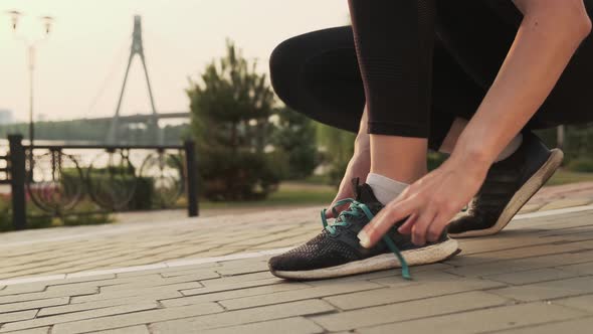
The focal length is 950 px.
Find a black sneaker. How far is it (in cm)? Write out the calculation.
Location: (349, 249)
Edges: (270, 260), (455, 241)
Size in pixels = √((455 - 270)² + (260 - 241)²) = 186 px
Actual size ≈ 26.7 cm
Depth = focal length · actual size / size in pixels = 950 · 26.7 / 186 = 136.4 cm
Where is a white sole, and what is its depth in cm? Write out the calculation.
Location: (377, 262)
Edges: (272, 274), (457, 247)
Size in pixels = √((457 - 272)² + (274 - 247)²) = 187 px
Actual size ≈ 26.9 cm
Depth = focal length · actual size / size in pixels = 950 · 26.9 / 187 = 136.7 cm
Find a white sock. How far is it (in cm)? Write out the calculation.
Location: (385, 187)
Edges: (367, 180), (401, 192)
Size in pixels = √((401 - 367)² + (192 - 180)²) = 36 px
Actual size ≈ 5.2 cm
Depth = focal length · actual size / size in pixels = 950 · 5.2 / 36 = 137.2 cm
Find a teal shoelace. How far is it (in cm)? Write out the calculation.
Location: (359, 212)
Edges: (334, 205), (411, 277)
Size in pixels = √((411 - 334)² + (277 - 205)²) = 105 px
Actual size ≈ 15.2 cm
Depth = focal length · actual size / size in pixels = 950 · 15.2 / 105 = 137.5 cm
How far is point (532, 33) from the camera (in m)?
1.263
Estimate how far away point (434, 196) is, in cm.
125.6
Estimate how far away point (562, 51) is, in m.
1.265
